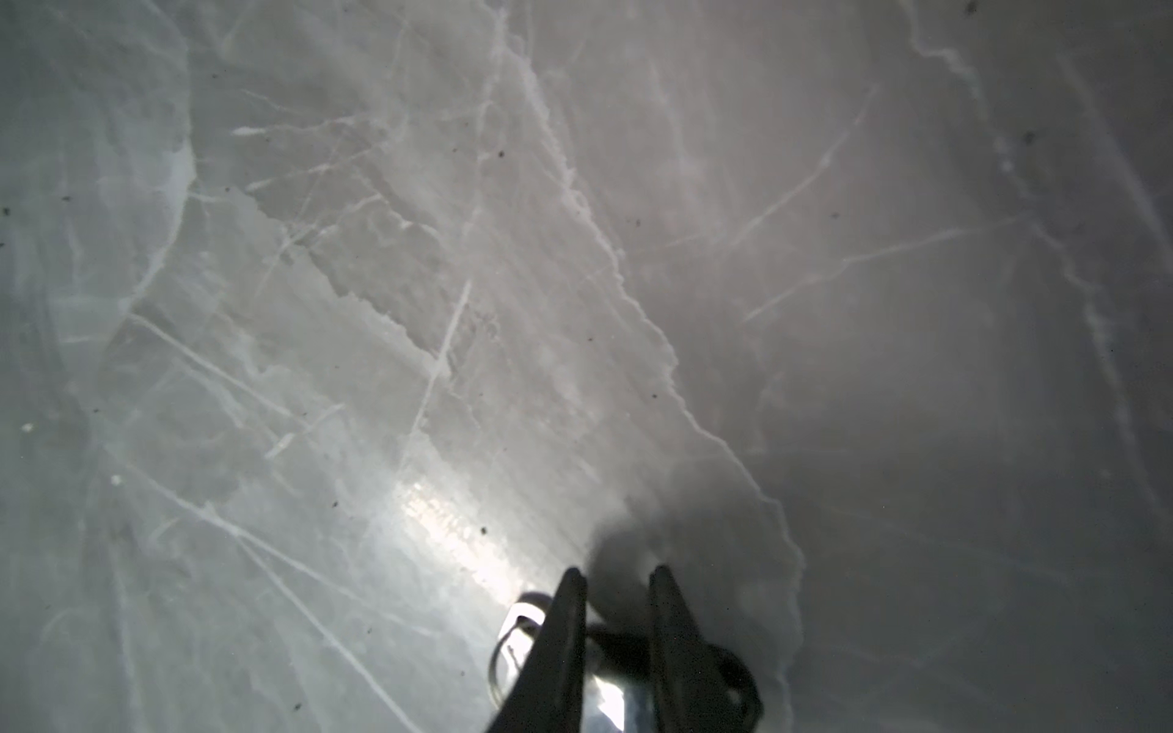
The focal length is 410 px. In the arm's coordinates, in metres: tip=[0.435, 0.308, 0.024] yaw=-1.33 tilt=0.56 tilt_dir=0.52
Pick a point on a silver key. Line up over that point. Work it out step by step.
Silver key: pixel (603, 698)
Going straight down, the gripper lands at: (613, 578)
Gap right in the image ≈ -0.002 m
Gap up in the image ≈ -0.024 m
Image right, in the arm's axes = (cos(yaw), sin(yaw)) = (cos(-1.33), sin(-1.33)) = (0.238, -0.971)
Image up, in the arm's axes = (-sin(yaw), cos(yaw)) = (0.971, 0.238)
Move = gap right * image right + gap up * image up = -0.002 * (0.238, -0.971) + (-0.024) * (0.971, 0.238) = (-0.024, -0.004) m
New position = tip + move = (0.435, 0.308) + (-0.024, -0.004) = (0.411, 0.304) m
Distance to move = sqrt((-0.024)^2 + (-0.004)^2) = 0.024 m
Lined up to begin with (within 0.02 m)? 0.024 >= 0.02, so no
